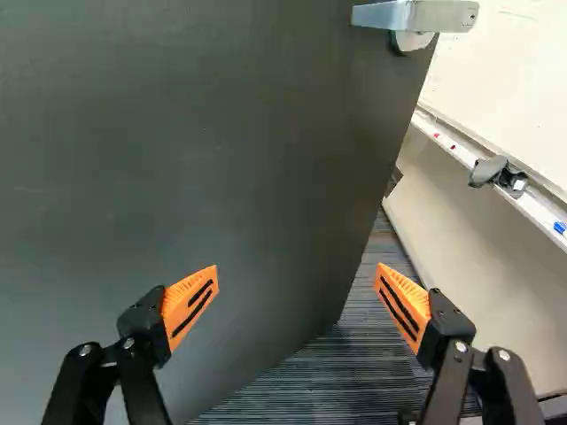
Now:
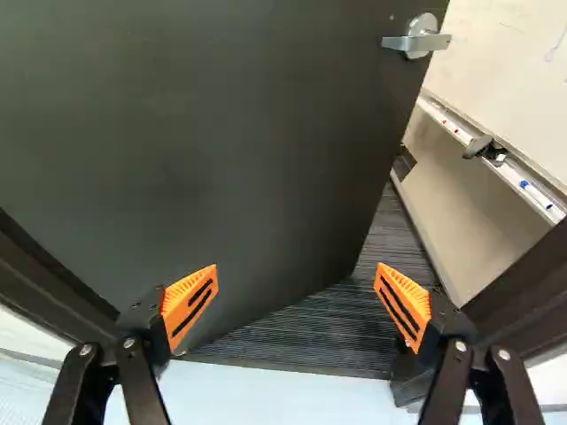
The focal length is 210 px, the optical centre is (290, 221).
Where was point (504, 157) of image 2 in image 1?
[523, 184]
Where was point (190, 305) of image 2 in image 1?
on the gripper
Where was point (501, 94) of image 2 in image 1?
[511, 101]
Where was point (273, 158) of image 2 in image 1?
[165, 242]
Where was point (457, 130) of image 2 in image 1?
[454, 146]
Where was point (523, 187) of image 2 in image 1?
[560, 231]
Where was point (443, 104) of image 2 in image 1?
[431, 112]
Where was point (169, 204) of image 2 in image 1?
out of view
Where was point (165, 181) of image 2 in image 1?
out of view
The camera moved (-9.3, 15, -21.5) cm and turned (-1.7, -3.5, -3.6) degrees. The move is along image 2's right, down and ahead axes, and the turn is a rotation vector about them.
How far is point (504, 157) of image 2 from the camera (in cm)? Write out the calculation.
Same point in image 1: (523, 184)
Lens distortion: too large to triangulate
Depth ≈ 70.2 cm
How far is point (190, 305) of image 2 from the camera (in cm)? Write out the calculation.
Same point in image 1: it moves with the camera, so can't triangulate
Depth ≈ 14.6 cm
